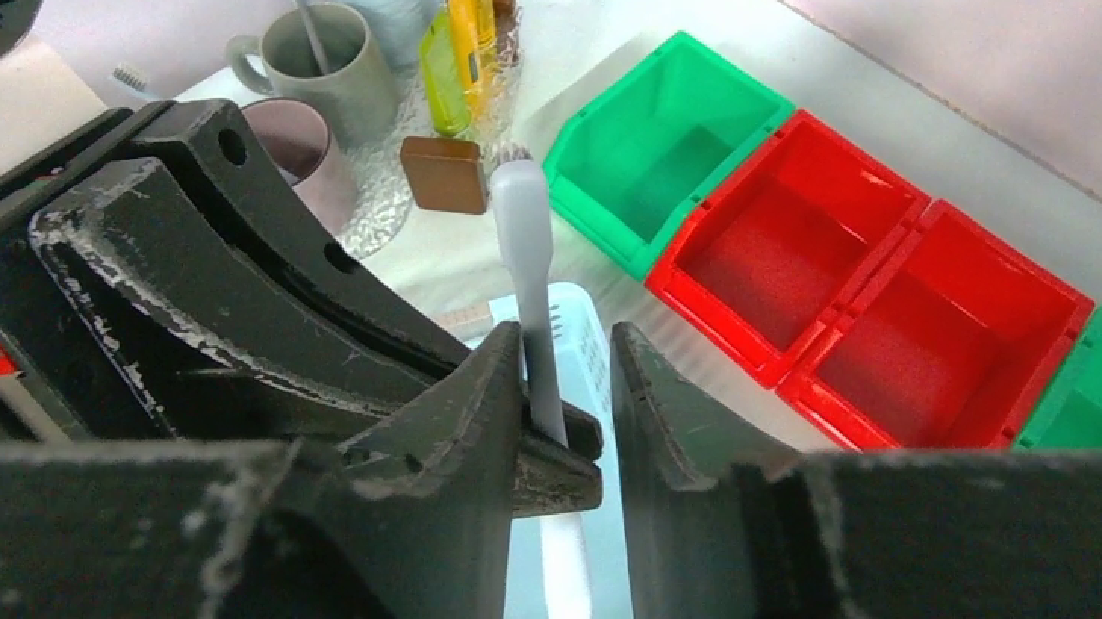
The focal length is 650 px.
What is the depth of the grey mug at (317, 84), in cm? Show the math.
Physical size ≈ 11.8 cm
Edges: (284, 14), (347, 145)
Size in the image = √((347 − 284)² + (145 − 14)²) = 145 px
Depth = focal length × physical size ÷ size in the image = 650 × 11.8 ÷ 145 = 52.9 cm
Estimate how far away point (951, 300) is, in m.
0.507
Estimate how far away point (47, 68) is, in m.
0.123
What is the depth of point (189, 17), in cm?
62.7
